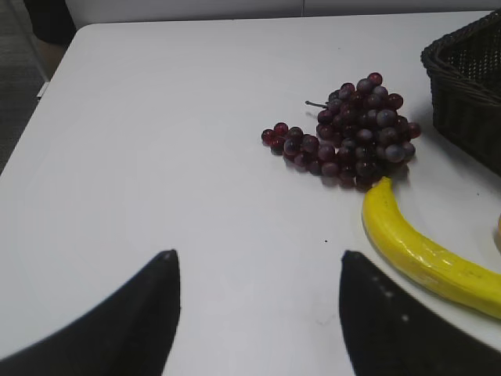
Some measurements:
Could you work out the full three-part move from my fingertips to the black basket at pixel (468,82)? A rough figure will do. -> 21 cm to the right, 2 cm up and 30 cm forward
my fingertips and the yellow banana at pixel (426,254), less than 43 cm apart? Yes or no? -> Yes
